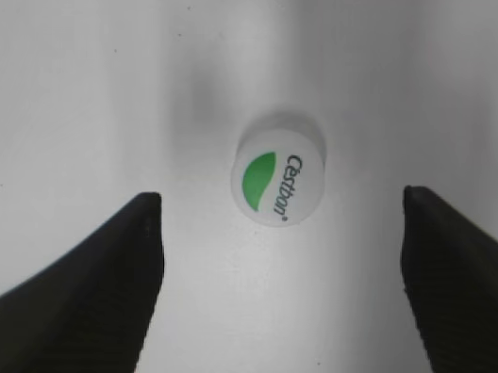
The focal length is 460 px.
### Along the viewing direction, how far away is the cap at (276, 177)? Reply in plain English.
Maybe 14.9 cm.

